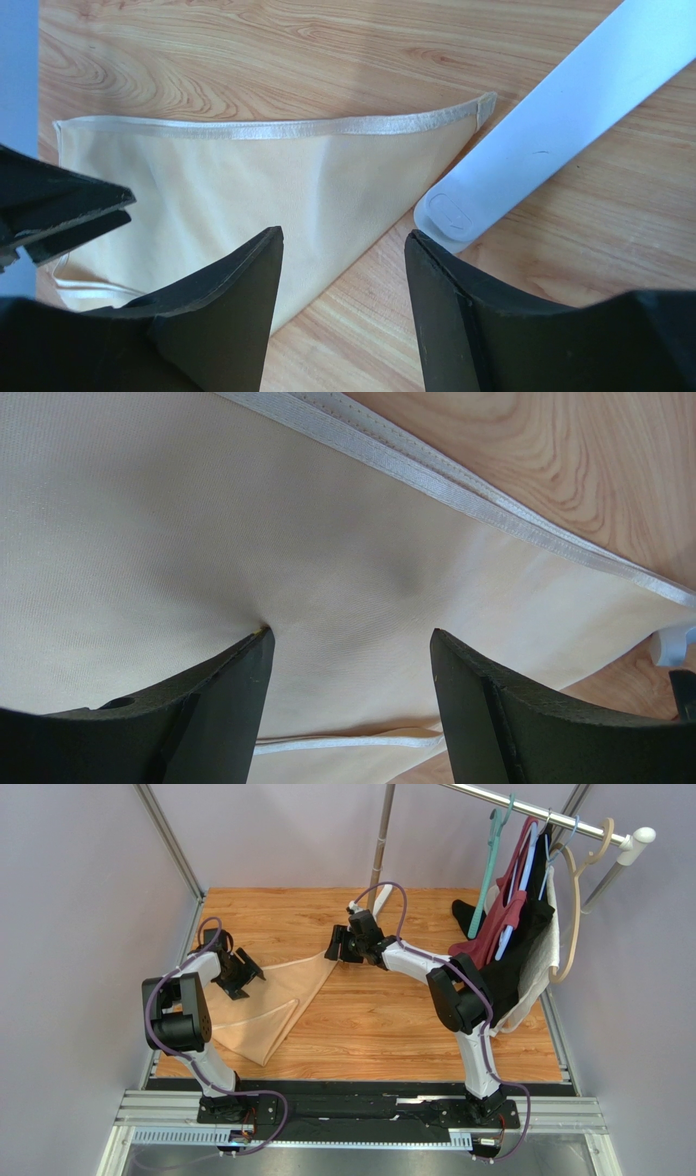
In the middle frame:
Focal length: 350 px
Operator: Teleop check — nudging the hand 1 cm forward, would it still be short of the napkin at (327, 539)? True or false?
Robot: true
Operator: How far do I shift left or right to line up with the napkin at (327, 539) (centimetres)?
Robot: 0.9 cm to the left
